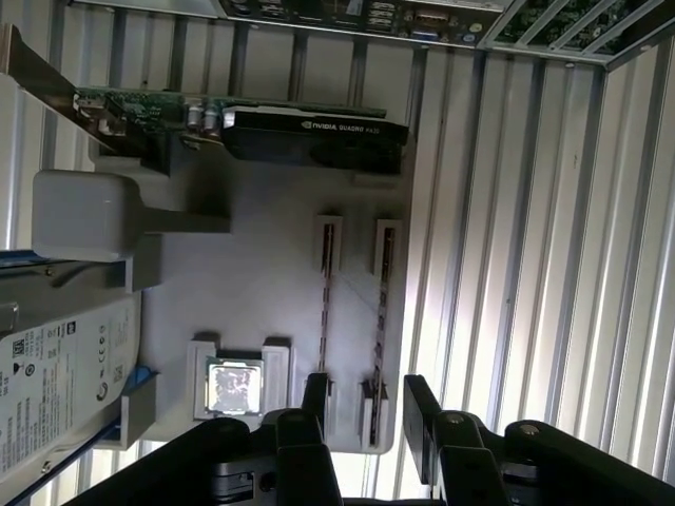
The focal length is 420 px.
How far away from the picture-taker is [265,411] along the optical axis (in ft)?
0.87

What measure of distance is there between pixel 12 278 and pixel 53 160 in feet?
0.46

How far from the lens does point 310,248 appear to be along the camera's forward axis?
270mm

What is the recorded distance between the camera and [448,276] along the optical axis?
277 mm

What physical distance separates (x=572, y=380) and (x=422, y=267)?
13.2 cm

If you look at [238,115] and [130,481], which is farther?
[238,115]

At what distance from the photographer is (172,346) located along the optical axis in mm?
273

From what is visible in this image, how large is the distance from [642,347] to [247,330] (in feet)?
0.89

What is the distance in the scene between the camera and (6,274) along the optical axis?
16.2 cm

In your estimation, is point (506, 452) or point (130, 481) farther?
point (506, 452)

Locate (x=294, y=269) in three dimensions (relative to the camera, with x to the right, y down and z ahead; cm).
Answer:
(-2.8, 0.8, 27.0)

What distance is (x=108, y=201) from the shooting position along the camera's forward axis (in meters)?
0.13

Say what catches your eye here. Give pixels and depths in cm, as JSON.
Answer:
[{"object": "tabletop", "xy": [505, 212], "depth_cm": 27.5}, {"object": "ram", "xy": [380, 307], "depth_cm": 27.1}]

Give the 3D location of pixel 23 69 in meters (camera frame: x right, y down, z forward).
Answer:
(-0.118, -0.071, 0.155)

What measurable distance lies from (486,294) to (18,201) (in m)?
0.32

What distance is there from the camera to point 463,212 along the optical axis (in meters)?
0.28

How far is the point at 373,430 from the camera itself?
255 millimetres

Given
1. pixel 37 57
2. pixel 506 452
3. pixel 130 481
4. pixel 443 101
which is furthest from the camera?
pixel 443 101
